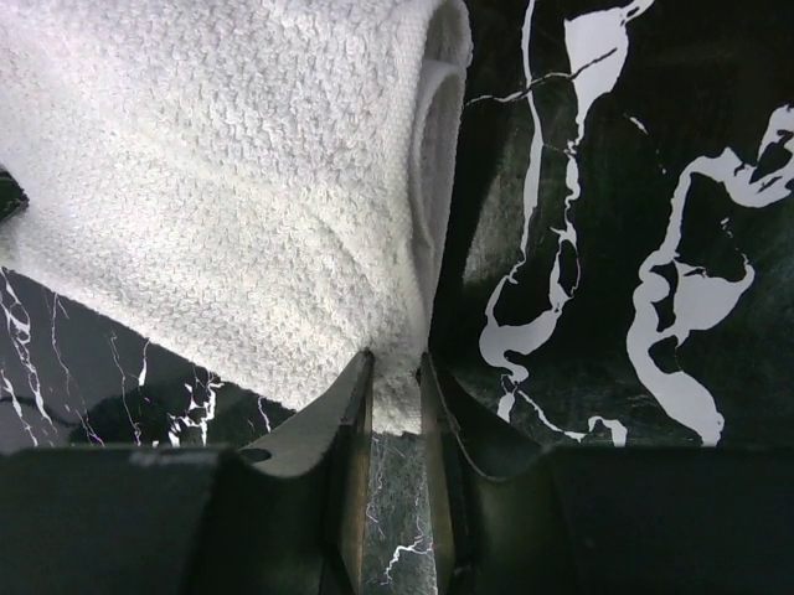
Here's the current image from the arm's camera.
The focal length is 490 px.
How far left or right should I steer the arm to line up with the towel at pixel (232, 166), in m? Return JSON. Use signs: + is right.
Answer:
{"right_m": -0.049}
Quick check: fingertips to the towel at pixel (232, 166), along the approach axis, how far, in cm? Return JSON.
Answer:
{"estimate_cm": 4.4}
